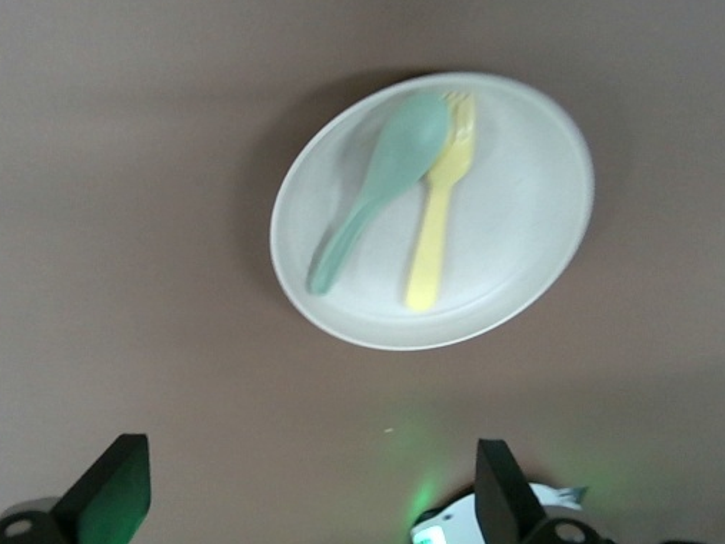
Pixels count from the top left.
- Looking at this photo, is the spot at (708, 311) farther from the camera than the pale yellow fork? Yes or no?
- Yes.
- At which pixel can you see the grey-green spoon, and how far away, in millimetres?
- (381, 185), 325mm
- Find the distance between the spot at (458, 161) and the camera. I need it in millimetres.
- 328mm.
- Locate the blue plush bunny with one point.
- Can't see any blue plush bunny.
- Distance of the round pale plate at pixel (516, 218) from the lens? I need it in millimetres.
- 376mm.
